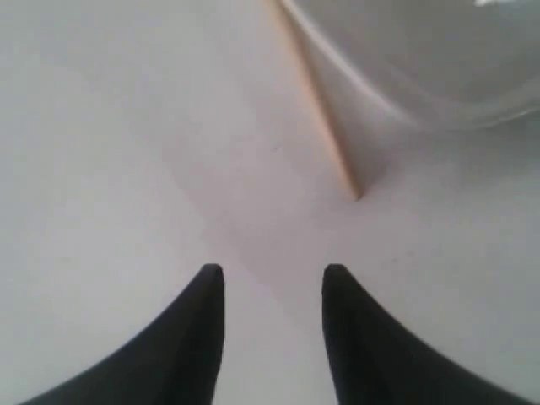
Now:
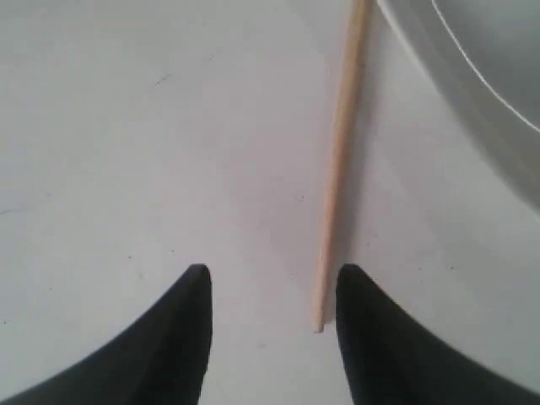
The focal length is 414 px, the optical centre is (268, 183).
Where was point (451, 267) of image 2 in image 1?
[270, 156]
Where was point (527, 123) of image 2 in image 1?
out of view
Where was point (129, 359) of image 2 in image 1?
on the gripper
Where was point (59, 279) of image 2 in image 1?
out of view
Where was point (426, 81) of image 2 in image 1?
out of view
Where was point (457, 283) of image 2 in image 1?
[278, 172]
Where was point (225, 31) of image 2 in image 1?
out of view
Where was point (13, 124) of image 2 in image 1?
out of view
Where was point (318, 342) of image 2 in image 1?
[129, 254]
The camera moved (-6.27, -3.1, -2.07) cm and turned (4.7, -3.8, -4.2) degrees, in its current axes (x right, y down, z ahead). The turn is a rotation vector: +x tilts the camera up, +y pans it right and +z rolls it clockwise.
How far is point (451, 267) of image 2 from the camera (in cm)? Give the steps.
Same point in image 1: (270, 156)
Lens distortion: small
Without the rotation = (270, 156) rotated by (-4.7, 3.8, 4.2) degrees = (298, 191)
Disparity in x = 298 - 451 = -153 px
Pixels from centre = 298 - 268 = 30 px
Depth = (focal length * move right - pixels from centre * move ahead) / disparity = (414 * (-6.27) - 30 * (-2.07)) / (-153) = (-2595.78 - (-62.1)) / (-153) = -2533.68 / (-153) = 16.6 cm
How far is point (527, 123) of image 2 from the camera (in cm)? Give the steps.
Same point in image 1: out of view, so can't triangulate
Depth by eye ≈ 16.4 cm
